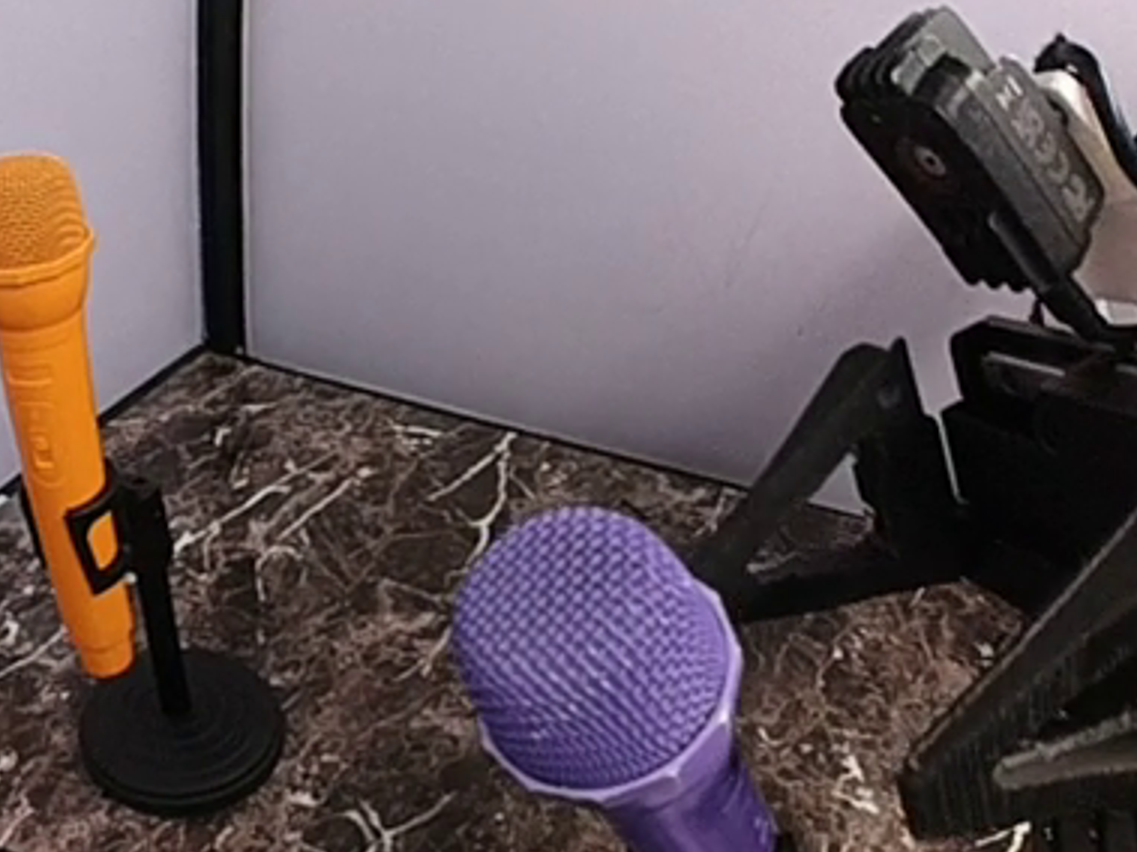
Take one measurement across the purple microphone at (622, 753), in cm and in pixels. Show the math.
Actual span: about 3.8 cm
Opposite edges: (527, 785), (734, 716)
Span in the image = sqrt((734 - 527)^2 + (785 - 716)^2) = 218 px
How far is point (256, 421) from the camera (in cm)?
80.2
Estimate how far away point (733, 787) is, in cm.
20.3
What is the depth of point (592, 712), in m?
0.158
